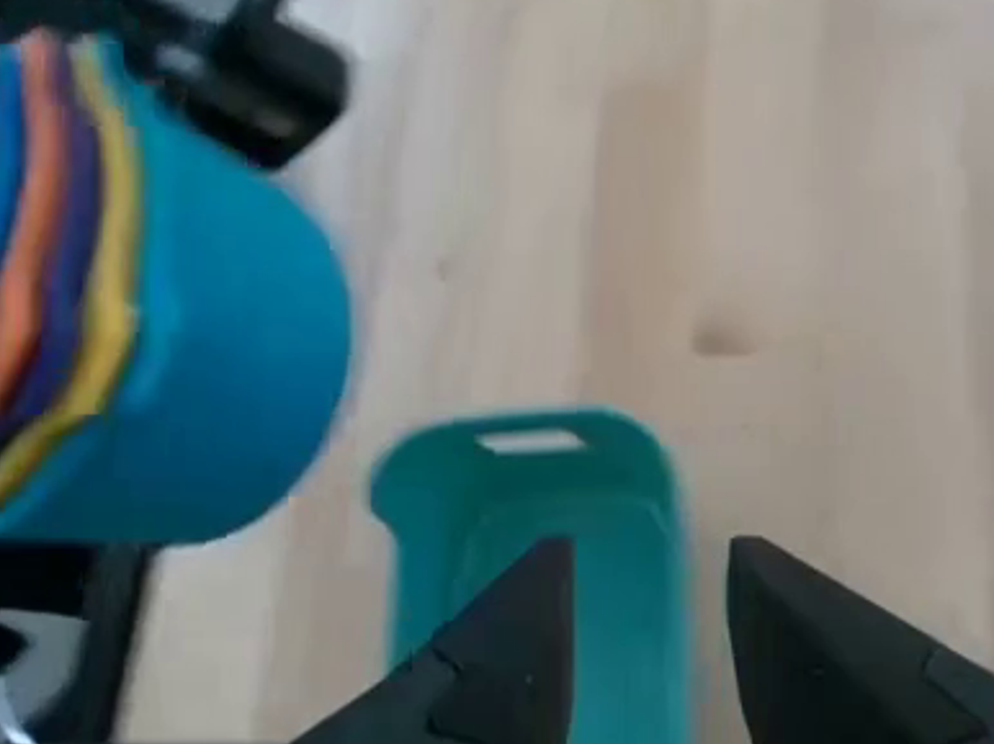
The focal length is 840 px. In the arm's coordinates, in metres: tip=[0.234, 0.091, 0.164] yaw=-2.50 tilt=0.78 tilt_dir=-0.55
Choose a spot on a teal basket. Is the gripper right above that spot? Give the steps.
Teal basket: at (493, 485)
Spot straight below the gripper: (798, 663)
Error right in the image ~ -0.100 m
Error up in the image ~ 0.062 m
Image right, in the arm's axes = (cos(yaw), sin(yaw)) = (cos(-2.50), sin(-2.50)) = (-0.801, -0.598)
Image up, in the arm's axes = (-sin(yaw), cos(yaw)) = (0.598, -0.801)
Move = error right * image right + error up * image up = -0.100 * (-0.801, -0.598) + 0.062 * (0.598, -0.801) = (0.117, 0.010) m
New position = tip + move = (0.234, 0.091) + (0.117, 0.010) = (0.351, 0.101) m
Length of the move = sqrt(0.117**2 + 0.010**2) = 0.117 m
Lined up (within 0.02 m)? 0.117 >= 0.02, so no
